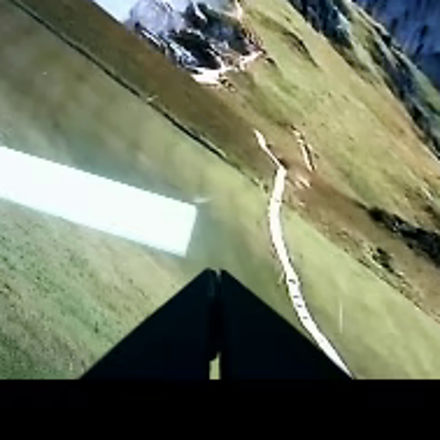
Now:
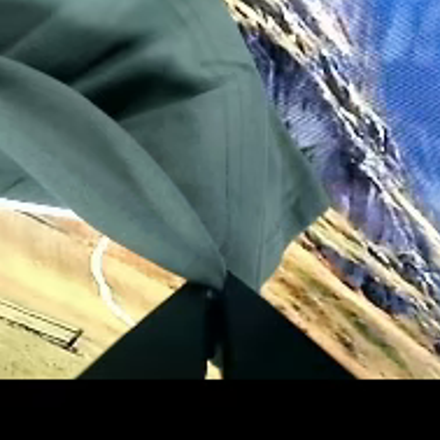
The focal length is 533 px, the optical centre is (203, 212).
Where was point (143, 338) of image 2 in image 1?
on the gripper
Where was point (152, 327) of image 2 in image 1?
on the gripper
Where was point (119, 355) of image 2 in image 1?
on the gripper
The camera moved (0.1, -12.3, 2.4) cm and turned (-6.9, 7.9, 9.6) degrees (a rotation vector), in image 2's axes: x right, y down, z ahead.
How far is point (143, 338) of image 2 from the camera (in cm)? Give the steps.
Match in image 1: it moves with the camera, so can't triangulate
Depth ≈ 12.2 cm
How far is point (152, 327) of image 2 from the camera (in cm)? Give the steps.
Match in image 1: it moves with the camera, so can't triangulate
Depth ≈ 12.8 cm
